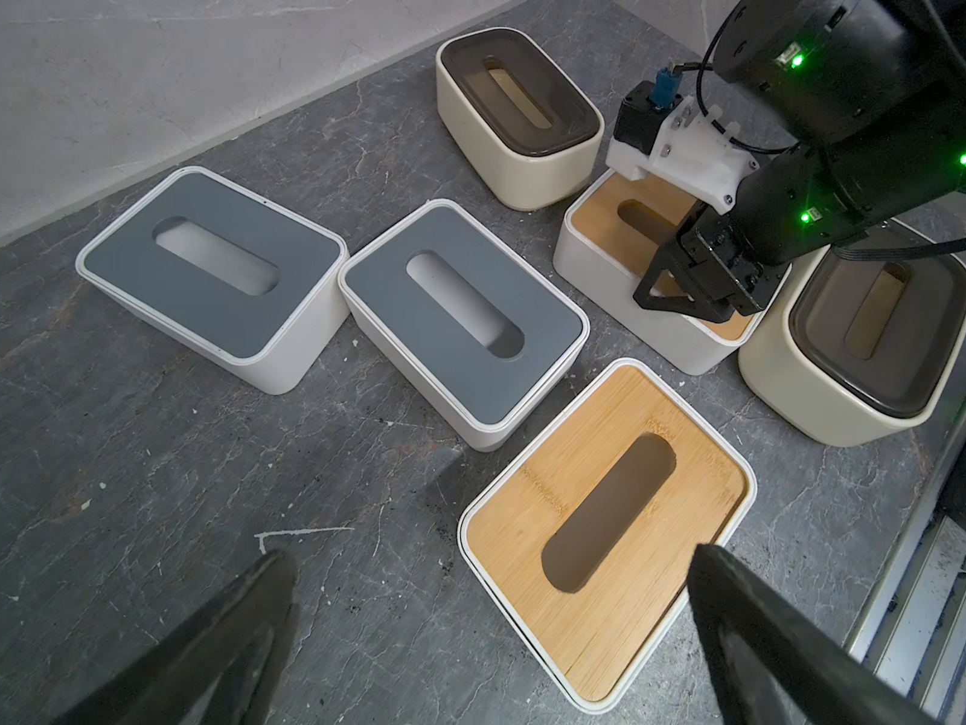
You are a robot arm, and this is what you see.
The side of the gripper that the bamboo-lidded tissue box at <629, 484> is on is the right.
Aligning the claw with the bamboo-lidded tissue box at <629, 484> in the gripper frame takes 8.9cm to the right and 10.6cm down.
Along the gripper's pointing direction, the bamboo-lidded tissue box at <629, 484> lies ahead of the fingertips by 13.6cm.
